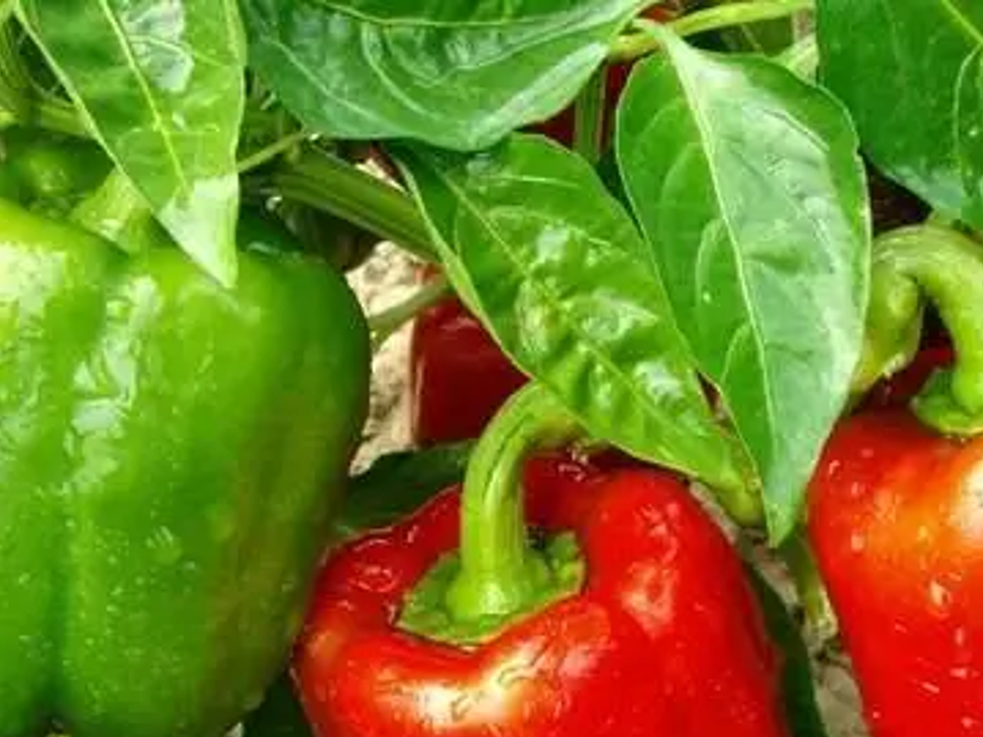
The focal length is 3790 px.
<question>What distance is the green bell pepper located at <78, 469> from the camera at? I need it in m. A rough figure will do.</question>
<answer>Approx. 0.56 m</answer>
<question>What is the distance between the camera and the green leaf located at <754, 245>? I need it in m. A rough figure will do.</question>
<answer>Approx. 0.52 m</answer>
